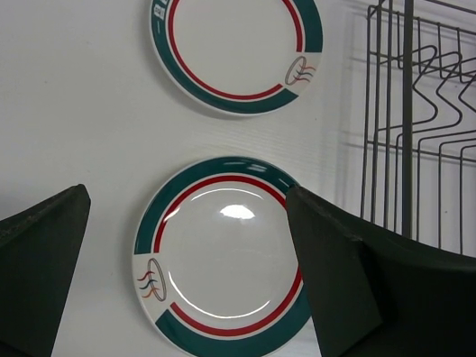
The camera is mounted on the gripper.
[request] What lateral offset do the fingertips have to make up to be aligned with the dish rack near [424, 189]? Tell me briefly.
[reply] Probably 27.4 cm right.
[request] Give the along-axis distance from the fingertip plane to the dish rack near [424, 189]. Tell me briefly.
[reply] About 14.9 cm, forward only.
